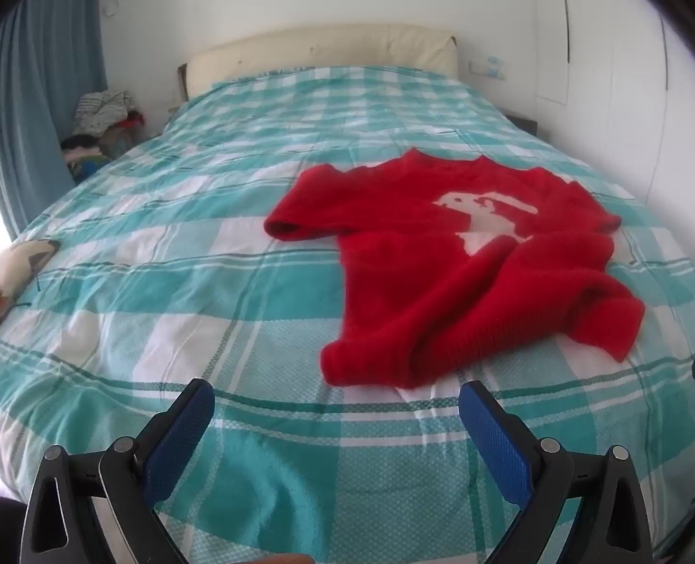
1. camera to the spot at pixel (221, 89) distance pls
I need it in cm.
128.1 cm
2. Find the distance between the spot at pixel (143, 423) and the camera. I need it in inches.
5.9 in
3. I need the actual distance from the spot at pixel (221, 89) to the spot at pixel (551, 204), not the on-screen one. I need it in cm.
167.7 cm
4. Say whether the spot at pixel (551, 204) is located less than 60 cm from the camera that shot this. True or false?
True
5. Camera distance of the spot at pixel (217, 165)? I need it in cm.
55.3 cm
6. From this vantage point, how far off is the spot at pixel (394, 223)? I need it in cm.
31.9 cm
